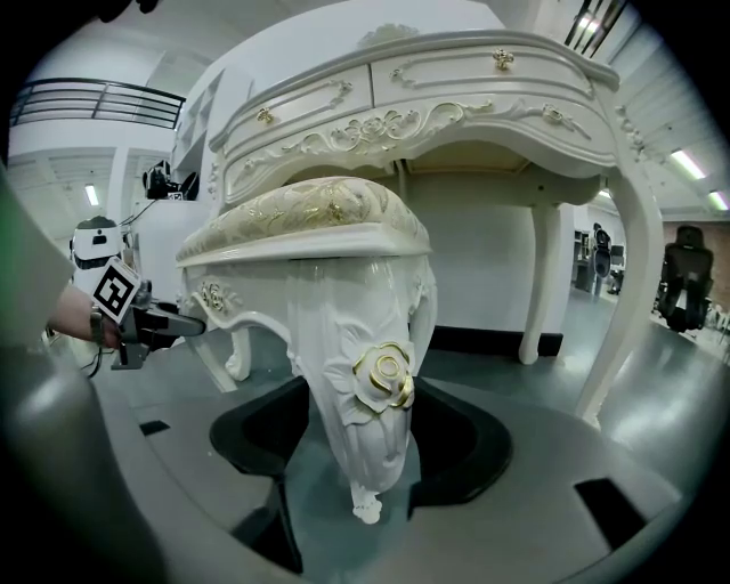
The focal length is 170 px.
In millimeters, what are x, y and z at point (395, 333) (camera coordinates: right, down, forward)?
(14, 20, 78)

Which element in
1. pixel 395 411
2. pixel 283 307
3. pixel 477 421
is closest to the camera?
pixel 477 421

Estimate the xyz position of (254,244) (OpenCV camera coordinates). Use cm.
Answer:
(-6.9, -2.9, 9.7)

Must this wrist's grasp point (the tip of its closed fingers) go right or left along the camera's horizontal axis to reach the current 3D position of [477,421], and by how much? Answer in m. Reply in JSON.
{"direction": "right", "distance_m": 0.046}

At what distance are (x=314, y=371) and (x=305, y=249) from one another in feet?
0.190

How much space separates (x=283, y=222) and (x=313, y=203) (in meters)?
0.021

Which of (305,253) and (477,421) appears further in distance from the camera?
(305,253)

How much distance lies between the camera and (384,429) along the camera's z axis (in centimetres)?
6.3

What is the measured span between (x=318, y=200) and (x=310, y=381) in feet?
0.286

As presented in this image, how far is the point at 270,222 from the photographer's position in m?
0.088

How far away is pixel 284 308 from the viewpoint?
0.095 meters

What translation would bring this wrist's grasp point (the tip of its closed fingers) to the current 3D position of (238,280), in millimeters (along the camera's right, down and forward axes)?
(-83, -61, 2)

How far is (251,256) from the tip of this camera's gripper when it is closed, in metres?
0.106

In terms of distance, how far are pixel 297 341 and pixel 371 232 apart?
0.216 ft

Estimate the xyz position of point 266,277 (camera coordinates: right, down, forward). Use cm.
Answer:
(-6.0, -0.8, 9.8)

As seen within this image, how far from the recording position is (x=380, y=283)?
7.8 centimetres

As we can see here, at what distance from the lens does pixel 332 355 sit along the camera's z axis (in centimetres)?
7.4

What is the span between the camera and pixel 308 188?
3.07 inches

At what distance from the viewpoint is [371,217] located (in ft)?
0.236

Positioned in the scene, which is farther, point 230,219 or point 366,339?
point 230,219

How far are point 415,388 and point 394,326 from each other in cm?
3.0

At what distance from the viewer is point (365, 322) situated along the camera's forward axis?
7.5 cm

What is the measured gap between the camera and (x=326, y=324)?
0.252 ft

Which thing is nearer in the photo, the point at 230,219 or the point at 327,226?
the point at 327,226

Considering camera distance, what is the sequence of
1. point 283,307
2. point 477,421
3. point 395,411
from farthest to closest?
1. point 283,307
2. point 395,411
3. point 477,421
